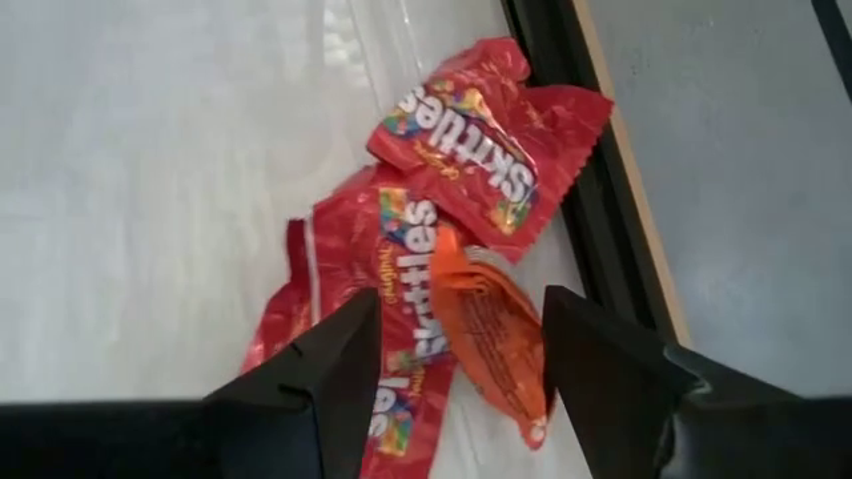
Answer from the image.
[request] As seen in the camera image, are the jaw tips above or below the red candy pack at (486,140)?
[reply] below
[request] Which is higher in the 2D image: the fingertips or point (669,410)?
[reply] the fingertips
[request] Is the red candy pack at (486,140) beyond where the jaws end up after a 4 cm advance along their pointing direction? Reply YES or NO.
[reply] YES
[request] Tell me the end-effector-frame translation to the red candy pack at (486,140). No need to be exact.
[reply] 1 cm right, then 4 cm up, then 5 cm forward
